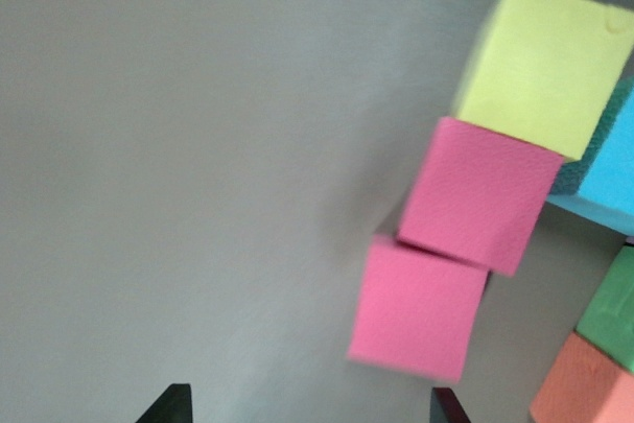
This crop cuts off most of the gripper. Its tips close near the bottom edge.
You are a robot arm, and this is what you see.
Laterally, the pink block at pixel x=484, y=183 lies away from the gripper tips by 8cm right.
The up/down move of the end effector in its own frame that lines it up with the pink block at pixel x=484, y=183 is 9cm up.
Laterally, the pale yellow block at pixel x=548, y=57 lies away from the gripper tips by 10cm right.
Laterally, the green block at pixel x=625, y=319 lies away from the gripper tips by 16cm right.
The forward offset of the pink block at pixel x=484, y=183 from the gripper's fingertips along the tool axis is 3cm.
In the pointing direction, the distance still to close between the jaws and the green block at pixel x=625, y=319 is 5cm.
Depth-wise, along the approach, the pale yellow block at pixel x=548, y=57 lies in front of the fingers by 2cm.
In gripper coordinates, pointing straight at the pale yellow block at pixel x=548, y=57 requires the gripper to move up.
